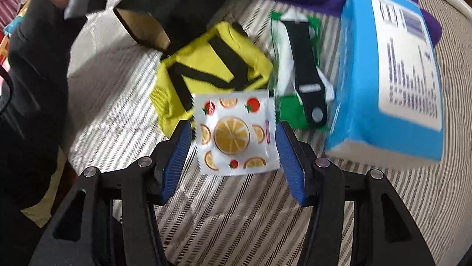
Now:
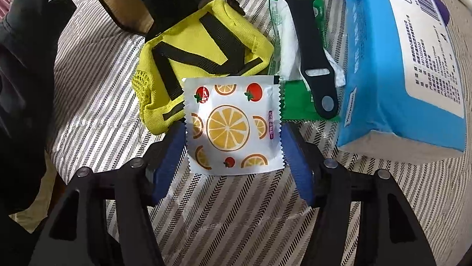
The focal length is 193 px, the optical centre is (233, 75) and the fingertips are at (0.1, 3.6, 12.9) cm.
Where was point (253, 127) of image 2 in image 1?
[253, 134]
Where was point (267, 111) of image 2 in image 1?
[264, 121]
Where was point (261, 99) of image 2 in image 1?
[259, 111]
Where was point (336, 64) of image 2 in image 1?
[327, 81]
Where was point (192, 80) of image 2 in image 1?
[200, 96]
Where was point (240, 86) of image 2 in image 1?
[241, 100]
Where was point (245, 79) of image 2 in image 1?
[245, 94]
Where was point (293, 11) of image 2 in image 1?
[290, 34]
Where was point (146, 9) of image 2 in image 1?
[162, 28]
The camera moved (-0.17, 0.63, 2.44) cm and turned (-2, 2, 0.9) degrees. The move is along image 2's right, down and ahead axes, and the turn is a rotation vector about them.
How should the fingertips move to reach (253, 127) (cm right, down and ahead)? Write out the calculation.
Same point in image 1: (253, 134)
Lens distortion: small
With the camera's turn undone = (253, 134) rotated by (2, -2, -0.9) degrees = (247, 126)
Parallax in x = 247 − 253 = -6 px, too small to triangulate
Depth by eye ≈ 11.1 cm
Right of the camera = (x − centre x) × depth / focal length = (253 − 233) × 11.1 / 193 = 1.2 cm
Down from the camera = (y − centre y) × depth / focal length = (127 − 75) × 11.1 / 193 = 3.0 cm
From the fingertips = (right, down, depth) − fingertips = (1.2, 3.0, 11.1) − (0.1, 3.6, 12.9) = (1.1, -0.6, -1.8) cm
Between the fingers? yes
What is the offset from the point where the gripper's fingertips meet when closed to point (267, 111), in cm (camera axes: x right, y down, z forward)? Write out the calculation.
Same point in image 1: (264, 121)
Lens distortion: small
With the camera's turn undone = (264, 121) rotated by (2, -2, -0.9) degrees = (258, 113)
Parallax in x = 258 − 267 = -9 px, too small to triangulate
Depth by eye ≈ 11.2 cm
Right of the camera = (x − centre x) × depth / focal length = (267 − 233) × 11.2 / 193 = 2.0 cm
Down from the camera = (y − centre y) × depth / focal length = (111 − 75) × 11.2 / 193 = 2.1 cm
From the fingertips = (right, down, depth) − fingertips = (2.0, 2.1, 11.2) − (0.1, 3.6, 12.9) = (1.9, -1.5, -1.7) cm
Between the fingers? no
